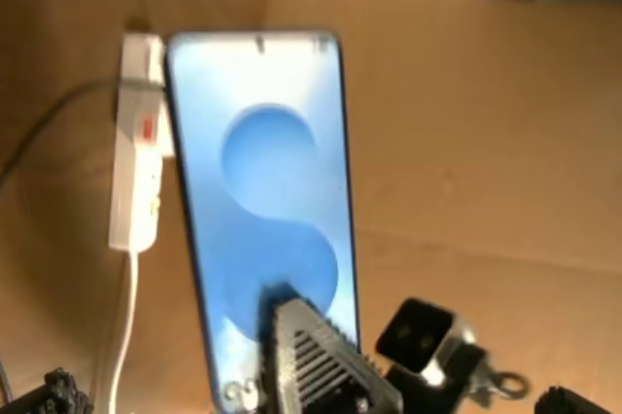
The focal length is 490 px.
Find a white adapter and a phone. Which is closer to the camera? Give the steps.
White adapter: pixel (145, 140), depth ≈ 44.3 cm
Phone: pixel (255, 82), depth ≈ 18.7 cm
Depths: 18.7 < 44.3
Answer: phone
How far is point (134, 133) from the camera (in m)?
0.44
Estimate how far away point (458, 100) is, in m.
0.80
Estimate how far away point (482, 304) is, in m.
0.82
